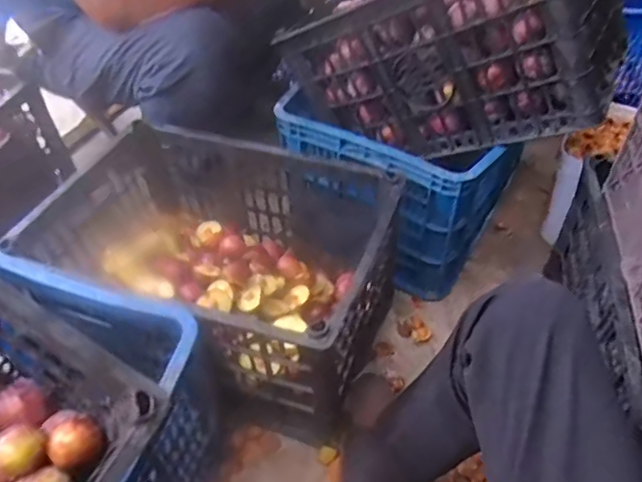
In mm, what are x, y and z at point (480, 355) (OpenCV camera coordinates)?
(140, 100, 450)

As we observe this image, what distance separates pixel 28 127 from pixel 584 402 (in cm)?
110.0

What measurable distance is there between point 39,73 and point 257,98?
0.43 m

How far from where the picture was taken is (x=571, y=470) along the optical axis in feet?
1.25

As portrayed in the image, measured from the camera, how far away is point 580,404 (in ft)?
1.34

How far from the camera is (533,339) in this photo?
0.44m

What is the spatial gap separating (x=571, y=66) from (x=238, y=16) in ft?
1.71

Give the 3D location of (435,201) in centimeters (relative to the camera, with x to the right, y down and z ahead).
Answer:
(18.1, -6.2, 81.6)

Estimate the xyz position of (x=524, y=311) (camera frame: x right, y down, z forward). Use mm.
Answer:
(178, 62, 449)

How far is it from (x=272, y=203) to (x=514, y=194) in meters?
0.56

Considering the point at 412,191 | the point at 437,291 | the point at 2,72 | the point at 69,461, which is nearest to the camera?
the point at 69,461

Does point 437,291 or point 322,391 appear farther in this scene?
point 437,291

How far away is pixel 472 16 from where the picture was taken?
0.72 metres

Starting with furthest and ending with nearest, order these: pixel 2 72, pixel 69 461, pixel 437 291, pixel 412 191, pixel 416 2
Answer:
pixel 2 72 > pixel 437 291 > pixel 412 191 > pixel 416 2 > pixel 69 461

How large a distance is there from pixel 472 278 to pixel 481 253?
0.07m

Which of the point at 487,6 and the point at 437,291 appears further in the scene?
the point at 437,291

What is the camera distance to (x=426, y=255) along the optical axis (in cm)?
91.4

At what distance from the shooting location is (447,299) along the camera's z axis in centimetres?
97.6

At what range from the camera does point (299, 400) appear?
754 millimetres

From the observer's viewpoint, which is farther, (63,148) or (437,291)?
(63,148)

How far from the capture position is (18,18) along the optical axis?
935mm

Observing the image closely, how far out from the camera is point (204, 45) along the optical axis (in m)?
0.80

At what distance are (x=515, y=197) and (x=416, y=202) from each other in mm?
407
